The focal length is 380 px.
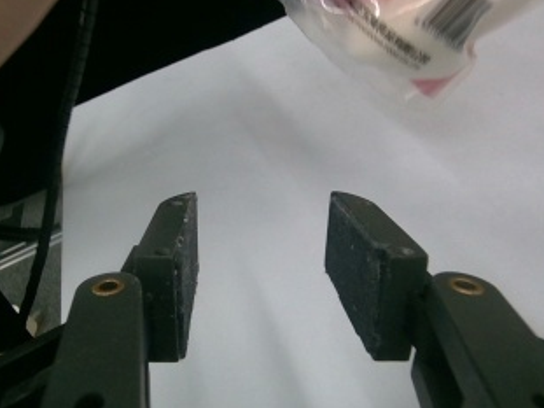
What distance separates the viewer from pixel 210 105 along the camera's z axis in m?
0.358

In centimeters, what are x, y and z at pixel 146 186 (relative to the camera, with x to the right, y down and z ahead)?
(-10.3, -1.4, 30.3)

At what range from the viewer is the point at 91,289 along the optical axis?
66 millimetres

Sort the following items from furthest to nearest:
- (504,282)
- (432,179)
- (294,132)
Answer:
(294,132), (432,179), (504,282)

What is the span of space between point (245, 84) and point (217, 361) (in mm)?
262

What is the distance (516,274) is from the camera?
0.651 feet

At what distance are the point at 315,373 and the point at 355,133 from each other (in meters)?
0.175

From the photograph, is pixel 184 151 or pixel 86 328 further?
pixel 184 151

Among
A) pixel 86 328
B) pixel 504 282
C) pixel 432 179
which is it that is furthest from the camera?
pixel 432 179

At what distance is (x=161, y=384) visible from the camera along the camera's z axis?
0.196 m

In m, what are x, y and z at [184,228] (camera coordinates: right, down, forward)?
(-0.020, 0.006, 0.086)

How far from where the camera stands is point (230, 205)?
0.884 feet

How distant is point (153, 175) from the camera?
0.310 meters

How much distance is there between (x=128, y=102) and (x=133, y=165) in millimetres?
111

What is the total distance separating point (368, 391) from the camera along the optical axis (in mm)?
175

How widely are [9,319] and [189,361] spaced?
0.307 meters

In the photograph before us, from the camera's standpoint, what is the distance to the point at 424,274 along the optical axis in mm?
74

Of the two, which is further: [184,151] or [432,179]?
[184,151]

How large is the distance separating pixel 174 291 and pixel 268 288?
151 mm

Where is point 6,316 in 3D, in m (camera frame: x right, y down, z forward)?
(-0.286, 0.121, 0.380)

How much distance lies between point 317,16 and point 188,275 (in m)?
0.190

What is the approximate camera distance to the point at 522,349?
0.057 metres

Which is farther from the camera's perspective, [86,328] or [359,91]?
[359,91]
